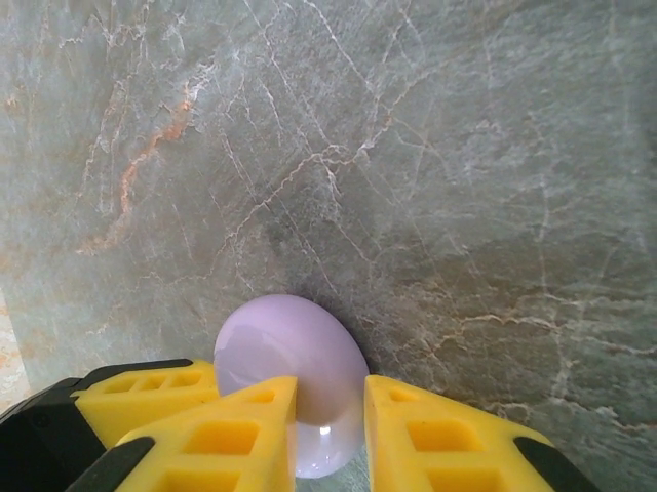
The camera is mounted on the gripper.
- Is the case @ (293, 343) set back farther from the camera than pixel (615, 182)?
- yes
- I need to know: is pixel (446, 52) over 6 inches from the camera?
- no
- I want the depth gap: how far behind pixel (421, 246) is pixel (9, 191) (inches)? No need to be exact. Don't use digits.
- ten inches
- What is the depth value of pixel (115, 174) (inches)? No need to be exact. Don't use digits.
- seven inches
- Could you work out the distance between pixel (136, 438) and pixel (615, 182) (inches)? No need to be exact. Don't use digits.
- three inches
